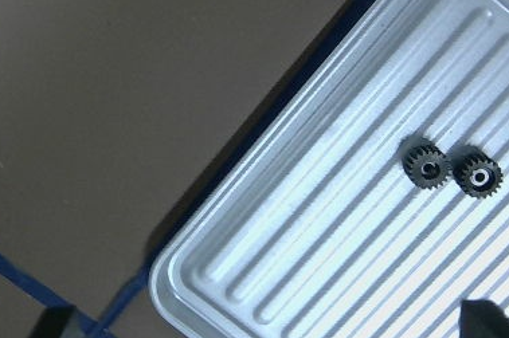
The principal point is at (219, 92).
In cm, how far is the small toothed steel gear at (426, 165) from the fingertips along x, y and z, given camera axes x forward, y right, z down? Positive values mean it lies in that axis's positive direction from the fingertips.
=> (15.9, 9.4, -2.0)
